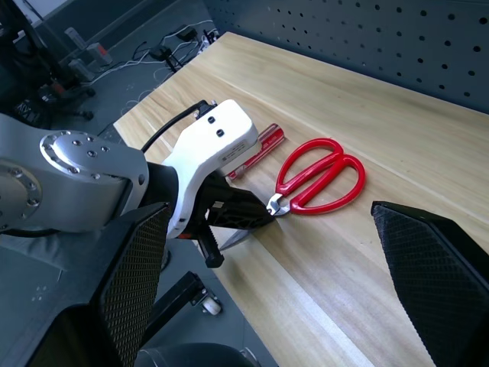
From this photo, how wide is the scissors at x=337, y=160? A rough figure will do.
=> It's about 3 in across.
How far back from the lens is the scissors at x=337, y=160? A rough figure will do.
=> Depth: 12 in.
